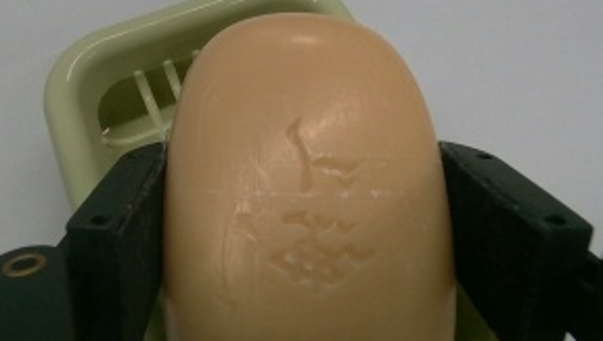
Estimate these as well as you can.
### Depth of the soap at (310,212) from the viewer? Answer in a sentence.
The soap at (310,212) appears at a camera distance of 7.6 centimetres.

